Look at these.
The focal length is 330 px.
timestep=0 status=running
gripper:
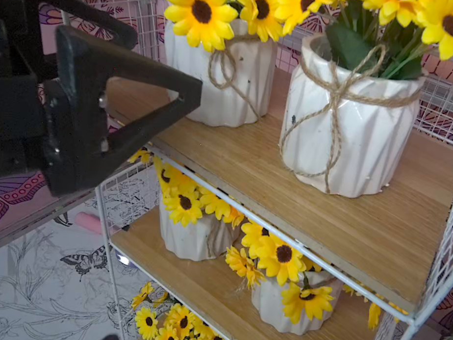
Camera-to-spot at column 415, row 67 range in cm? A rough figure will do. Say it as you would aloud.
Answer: Seventeen centimetres.
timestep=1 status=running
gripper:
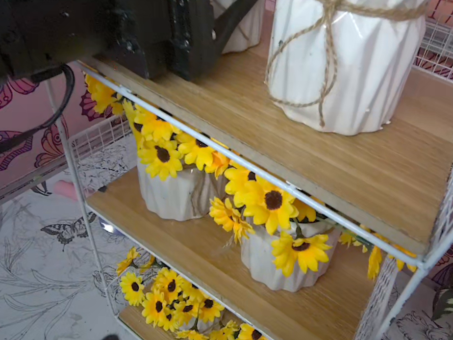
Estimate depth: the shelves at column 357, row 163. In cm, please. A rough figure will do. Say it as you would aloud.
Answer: Seventeen centimetres.
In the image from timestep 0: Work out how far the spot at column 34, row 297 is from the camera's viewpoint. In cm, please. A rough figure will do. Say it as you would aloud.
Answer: Sixty-two centimetres.
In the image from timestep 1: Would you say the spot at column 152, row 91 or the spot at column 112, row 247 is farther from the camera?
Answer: The spot at column 112, row 247.
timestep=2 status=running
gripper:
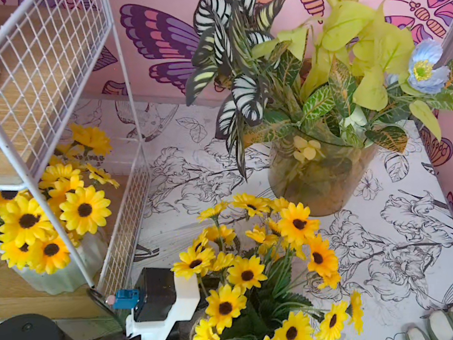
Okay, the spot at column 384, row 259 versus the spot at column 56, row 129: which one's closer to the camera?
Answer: The spot at column 56, row 129.
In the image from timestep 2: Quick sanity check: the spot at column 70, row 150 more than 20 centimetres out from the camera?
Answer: Yes.
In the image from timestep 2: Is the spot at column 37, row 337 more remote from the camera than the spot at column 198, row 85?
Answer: No.
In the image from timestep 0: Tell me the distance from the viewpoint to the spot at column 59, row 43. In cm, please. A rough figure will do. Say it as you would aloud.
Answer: Fifteen centimetres.
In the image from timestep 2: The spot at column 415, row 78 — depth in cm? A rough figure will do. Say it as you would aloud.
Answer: Thirty-four centimetres.
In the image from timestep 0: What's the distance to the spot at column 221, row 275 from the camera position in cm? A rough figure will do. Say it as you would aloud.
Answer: Thirty-six centimetres.
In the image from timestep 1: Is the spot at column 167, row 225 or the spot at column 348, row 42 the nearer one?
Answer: The spot at column 348, row 42.
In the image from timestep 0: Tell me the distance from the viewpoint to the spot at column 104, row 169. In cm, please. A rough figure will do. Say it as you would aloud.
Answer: Eighteen centimetres.
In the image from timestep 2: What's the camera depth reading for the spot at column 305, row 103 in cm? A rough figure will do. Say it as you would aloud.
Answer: Thirty-eight centimetres.
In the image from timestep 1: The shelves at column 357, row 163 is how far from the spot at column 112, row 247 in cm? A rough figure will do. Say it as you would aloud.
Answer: Fifty-four centimetres.
